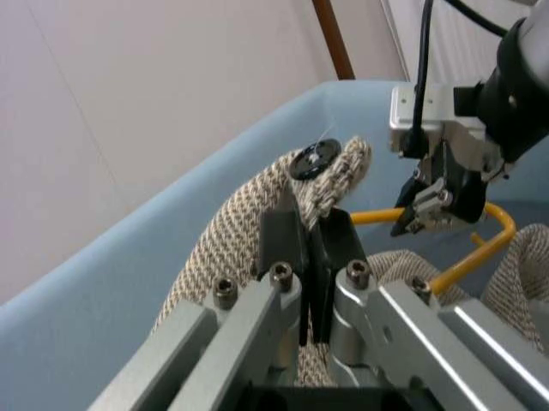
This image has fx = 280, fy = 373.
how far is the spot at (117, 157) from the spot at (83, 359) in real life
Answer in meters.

I get 0.368 m.

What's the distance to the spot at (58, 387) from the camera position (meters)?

0.546 m or so.

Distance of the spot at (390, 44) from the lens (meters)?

Its depth is about 1.135 m.

